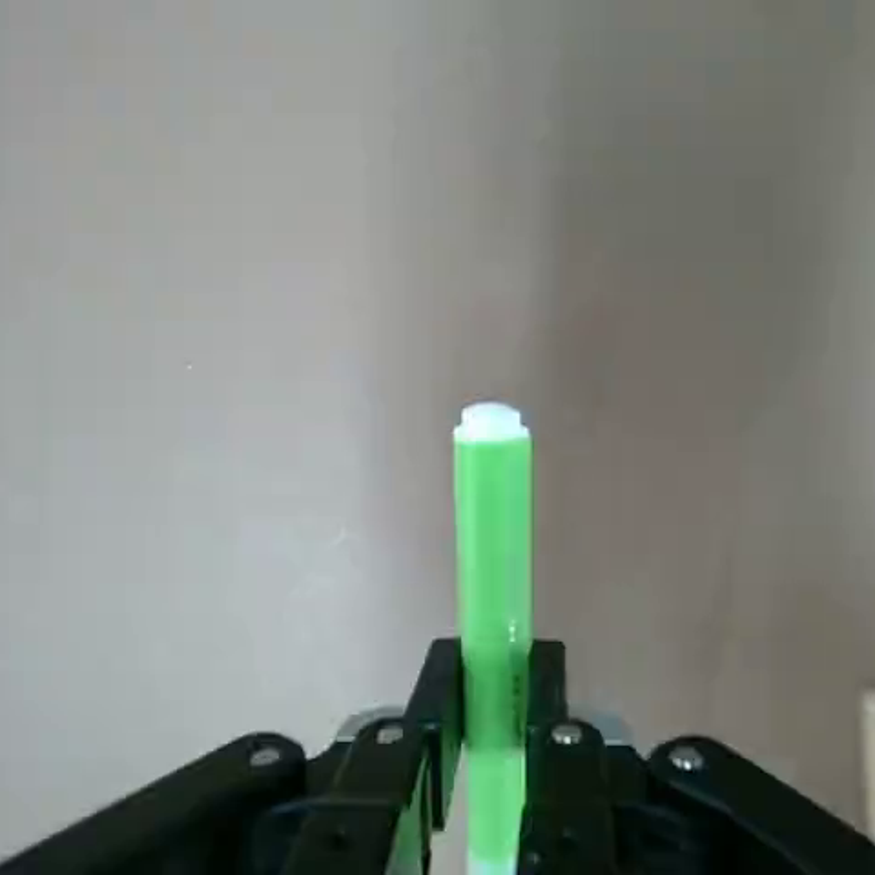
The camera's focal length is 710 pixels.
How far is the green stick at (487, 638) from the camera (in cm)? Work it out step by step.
Actual size ≈ 1.5 cm
Endpoints: (460, 638), (531, 638)
Size in pixels = 531 - 460 = 71 px
Distance from the camera = focal length * actual size / size in pixels = 710 * 1.5 / 71 = 15.0 cm
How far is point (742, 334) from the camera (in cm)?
34.6
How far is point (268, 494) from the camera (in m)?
0.333
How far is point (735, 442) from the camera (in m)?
0.352
